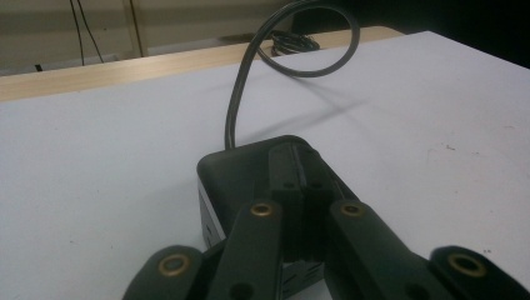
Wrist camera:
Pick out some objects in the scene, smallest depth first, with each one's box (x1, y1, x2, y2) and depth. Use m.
1. black power strip cube: [198, 136, 359, 298]; 0.113 m
2. coiled black cable: [225, 0, 360, 149]; 0.192 m
3. coiled black cable: [270, 30, 320, 56]; 0.401 m

